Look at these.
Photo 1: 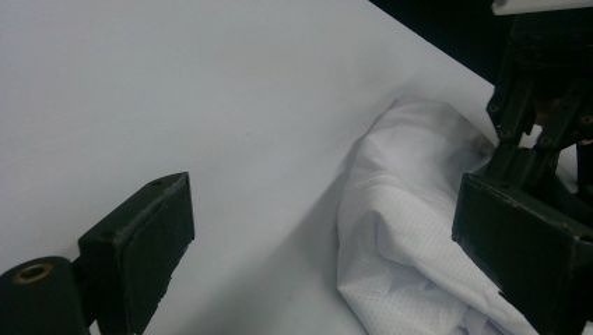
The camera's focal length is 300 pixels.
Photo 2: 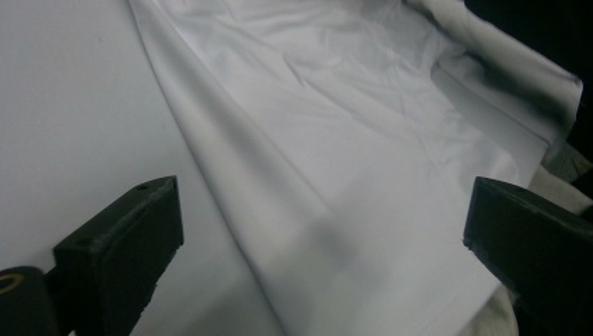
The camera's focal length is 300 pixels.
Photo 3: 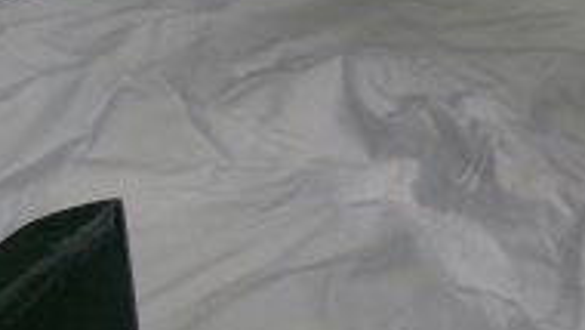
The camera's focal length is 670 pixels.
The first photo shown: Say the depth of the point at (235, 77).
It's 0.226 m away.
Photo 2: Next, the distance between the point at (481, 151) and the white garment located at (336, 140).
The distance is about 0.116 m.
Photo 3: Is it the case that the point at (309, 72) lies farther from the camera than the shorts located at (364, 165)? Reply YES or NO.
YES
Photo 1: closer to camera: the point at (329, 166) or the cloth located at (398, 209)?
Closer: the cloth located at (398, 209)
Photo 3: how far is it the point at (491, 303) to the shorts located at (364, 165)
They're about 0.076 m apart.
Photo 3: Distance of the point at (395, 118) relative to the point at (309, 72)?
About 0.044 m.
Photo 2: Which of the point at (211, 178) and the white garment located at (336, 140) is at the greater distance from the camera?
The white garment located at (336, 140) is deeper.
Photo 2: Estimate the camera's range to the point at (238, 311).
It's 0.118 m away.
